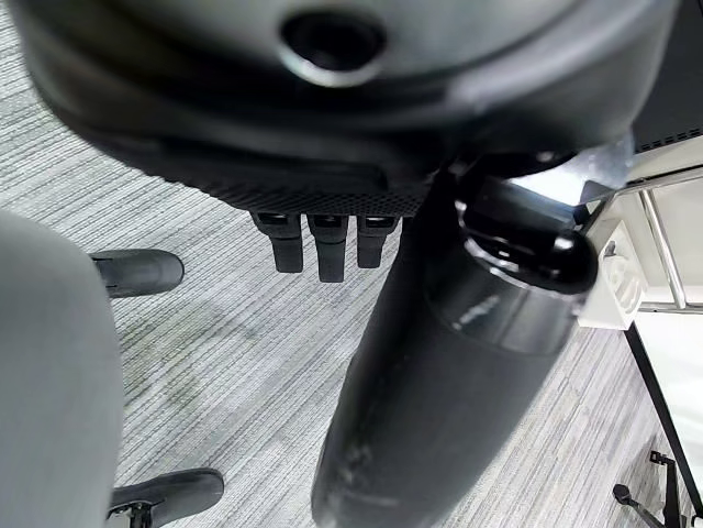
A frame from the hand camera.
[request] the depth at the point at (260,349)? Answer in millimetres.
[reply] 604mm
[request] I need to know which is nearer the camera, the point at (587,367) or the point at (363,63).
[reply] the point at (363,63)
[request] Give me the direct distance from the point at (477,61) to the point at (363,63). Answer in millimetres.
[reply] 15mm
[request] Could you estimate how much farther the point at (159,498) is from the camera than the point at (477,61)? Answer in millimetres.
[reply] 418mm
[request] Out of the point at (430,421) and the point at (684,290), which is closer in?
[reply] the point at (430,421)
[request] Measure the straight-line distance from the point at (260,349) to the point at (430,421). Answer in millimetres.
[reply] 580mm
[request] What distance is there between the point at (587,367) and the point at (159,498)? Answer in millimetres.
[reply] 1293mm
